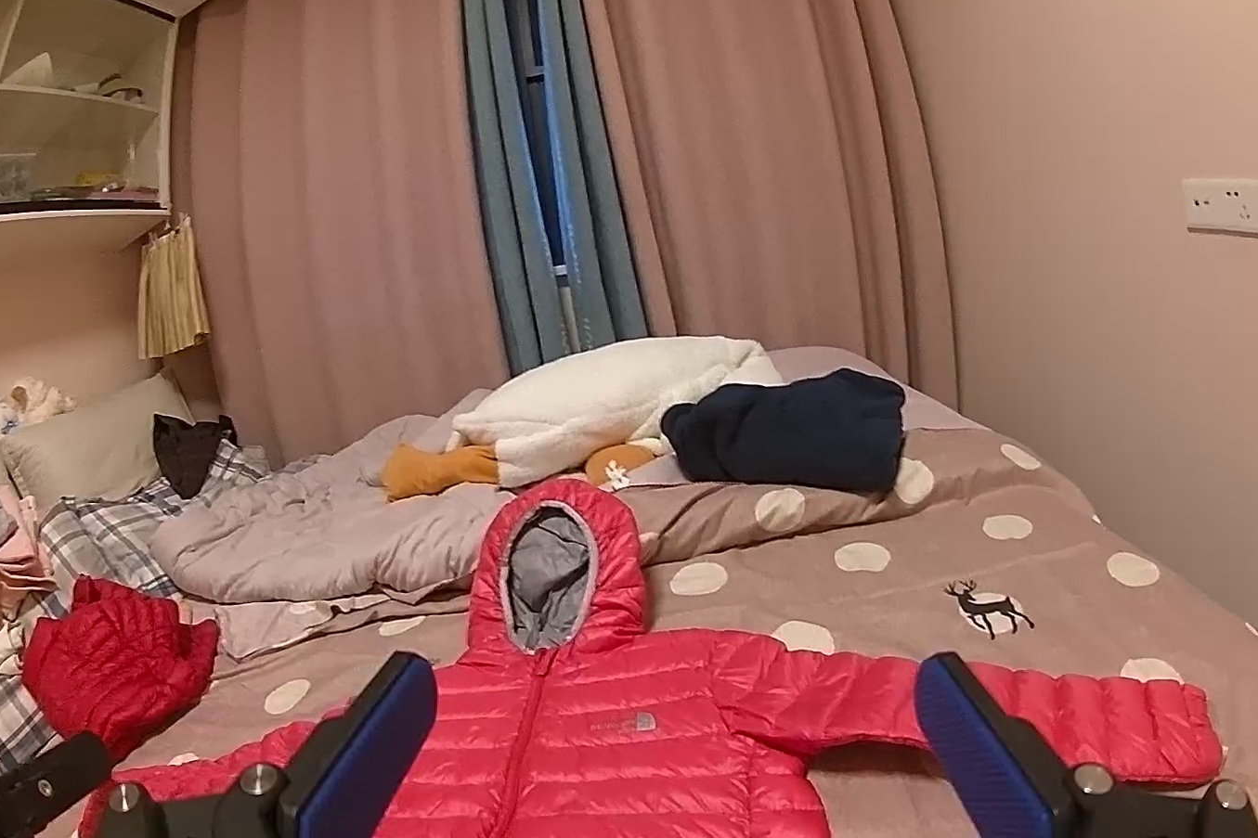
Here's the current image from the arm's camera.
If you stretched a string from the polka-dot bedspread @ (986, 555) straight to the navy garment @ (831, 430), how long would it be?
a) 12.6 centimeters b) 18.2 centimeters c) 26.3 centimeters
c
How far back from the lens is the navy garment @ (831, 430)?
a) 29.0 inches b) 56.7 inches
a
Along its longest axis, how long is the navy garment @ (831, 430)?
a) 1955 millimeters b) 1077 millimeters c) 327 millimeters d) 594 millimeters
c
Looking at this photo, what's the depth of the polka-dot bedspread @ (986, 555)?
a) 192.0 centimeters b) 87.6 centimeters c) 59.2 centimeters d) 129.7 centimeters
c
